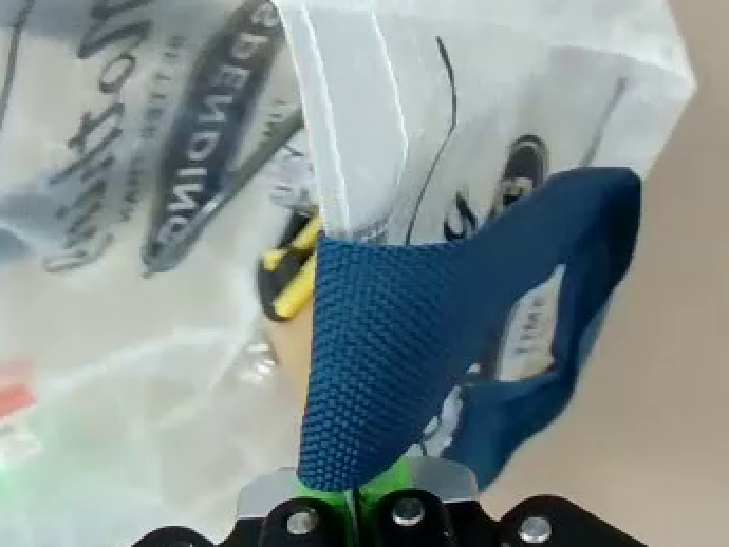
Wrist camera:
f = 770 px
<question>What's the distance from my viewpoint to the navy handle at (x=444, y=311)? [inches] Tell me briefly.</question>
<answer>The range from the camera to the navy handle at (x=444, y=311) is 4 in.</answer>
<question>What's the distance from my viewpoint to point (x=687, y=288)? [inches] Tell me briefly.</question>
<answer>The range from the camera to point (x=687, y=288) is 14 in.</answer>
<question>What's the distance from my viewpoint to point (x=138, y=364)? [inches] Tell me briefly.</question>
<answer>The range from the camera to point (x=138, y=364) is 14 in.</answer>
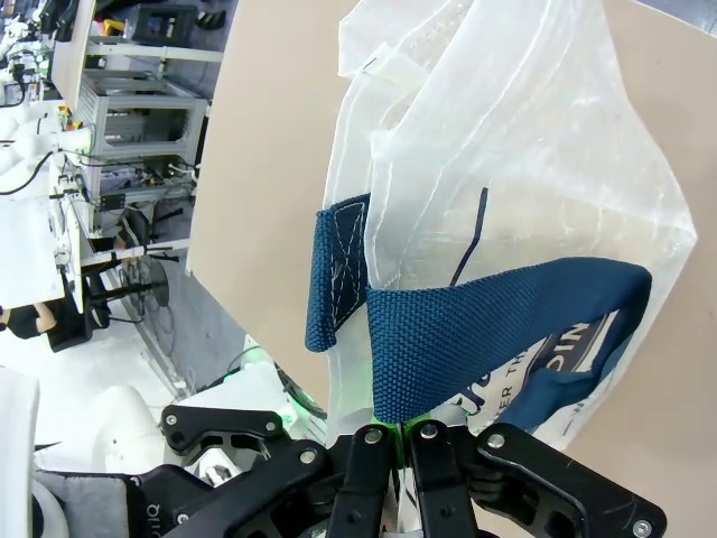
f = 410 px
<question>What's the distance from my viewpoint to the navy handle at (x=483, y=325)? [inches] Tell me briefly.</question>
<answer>The range from the camera to the navy handle at (x=483, y=325) is 4 in.</answer>
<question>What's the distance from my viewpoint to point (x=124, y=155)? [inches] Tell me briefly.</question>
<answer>The range from the camera to point (x=124, y=155) is 76 in.</answer>
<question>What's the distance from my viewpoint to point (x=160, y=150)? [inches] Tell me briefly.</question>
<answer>The range from the camera to point (x=160, y=150) is 83 in.</answer>
